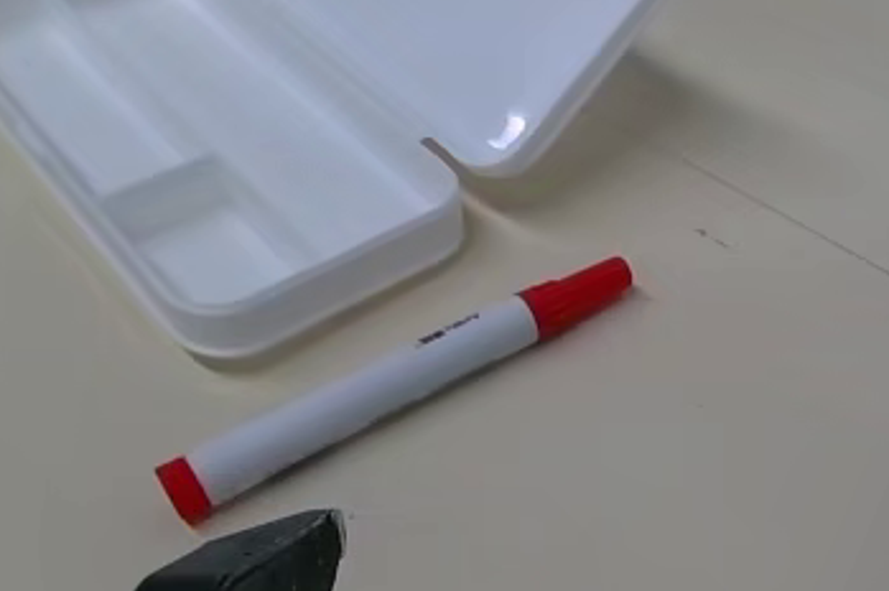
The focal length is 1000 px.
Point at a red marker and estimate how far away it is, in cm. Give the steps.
Position in the image: (391, 391)
Edge pixels: (171, 498), (631, 268)
Size in pixels = √((631 − 171)² + (498 − 268)²) = 514 px
True size ≈ 13.4 cm
Depth = focal length × true size / size in pixels = 1000 × 13.4 / 514 = 26.1 cm
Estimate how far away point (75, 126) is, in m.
0.317
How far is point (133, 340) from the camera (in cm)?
26.7
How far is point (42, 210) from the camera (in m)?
0.297
